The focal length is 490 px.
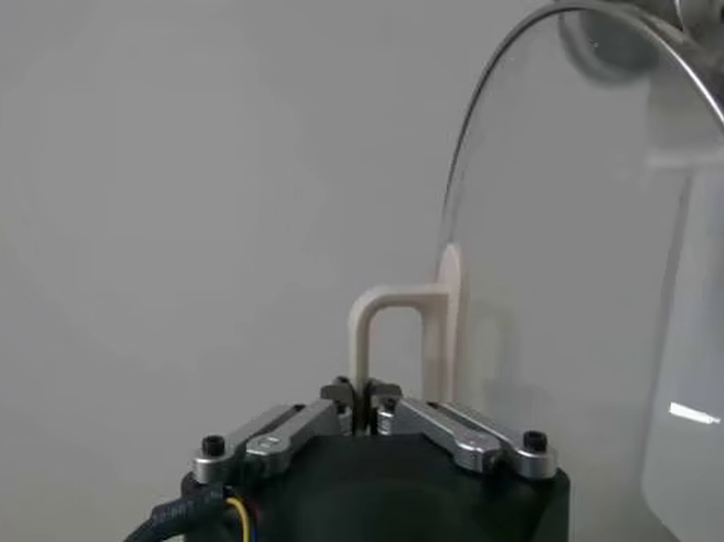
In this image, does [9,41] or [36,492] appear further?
[36,492]

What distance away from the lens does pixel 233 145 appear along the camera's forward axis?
509mm

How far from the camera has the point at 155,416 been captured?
557 mm

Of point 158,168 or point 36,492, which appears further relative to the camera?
point 36,492

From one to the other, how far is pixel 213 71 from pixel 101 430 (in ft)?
1.429

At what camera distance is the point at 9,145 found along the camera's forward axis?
519 millimetres

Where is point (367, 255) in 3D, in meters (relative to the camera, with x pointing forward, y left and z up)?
(0.531, -0.005, 0.017)

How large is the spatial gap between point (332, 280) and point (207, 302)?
0.144 m

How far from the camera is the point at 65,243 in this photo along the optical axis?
1.745 ft

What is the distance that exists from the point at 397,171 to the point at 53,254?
400 mm

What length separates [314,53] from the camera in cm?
49.9

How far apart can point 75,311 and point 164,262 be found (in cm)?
12.4

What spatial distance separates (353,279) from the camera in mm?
534

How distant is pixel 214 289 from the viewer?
21.00 inches

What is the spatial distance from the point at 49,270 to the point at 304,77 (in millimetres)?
362

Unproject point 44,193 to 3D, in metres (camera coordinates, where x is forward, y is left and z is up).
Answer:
(0.525, 0.359, 0.088)

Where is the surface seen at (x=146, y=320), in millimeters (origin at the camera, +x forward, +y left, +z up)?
(542, 248, -57)

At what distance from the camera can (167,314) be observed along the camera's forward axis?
0.540m

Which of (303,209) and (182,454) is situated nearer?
(303,209)

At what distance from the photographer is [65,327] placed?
0.544 metres

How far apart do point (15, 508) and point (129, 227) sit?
392 millimetres
